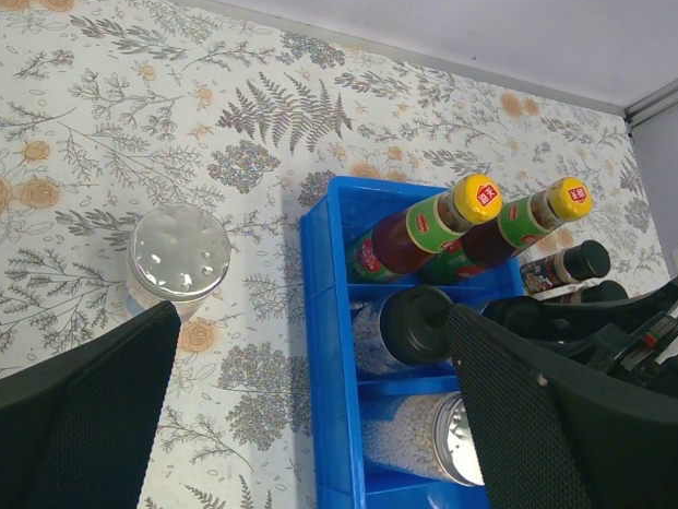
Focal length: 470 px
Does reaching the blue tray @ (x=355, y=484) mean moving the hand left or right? right
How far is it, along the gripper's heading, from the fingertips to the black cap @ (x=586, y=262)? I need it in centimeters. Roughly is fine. 21
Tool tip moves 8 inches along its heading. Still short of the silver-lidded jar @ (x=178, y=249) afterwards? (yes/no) No
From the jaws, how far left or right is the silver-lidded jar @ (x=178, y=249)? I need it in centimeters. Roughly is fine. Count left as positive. 8
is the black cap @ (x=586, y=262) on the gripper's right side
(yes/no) Yes
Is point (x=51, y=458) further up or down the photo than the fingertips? Down
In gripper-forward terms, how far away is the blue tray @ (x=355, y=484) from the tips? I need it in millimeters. 5
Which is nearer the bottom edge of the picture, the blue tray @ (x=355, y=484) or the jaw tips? The blue tray @ (x=355, y=484)
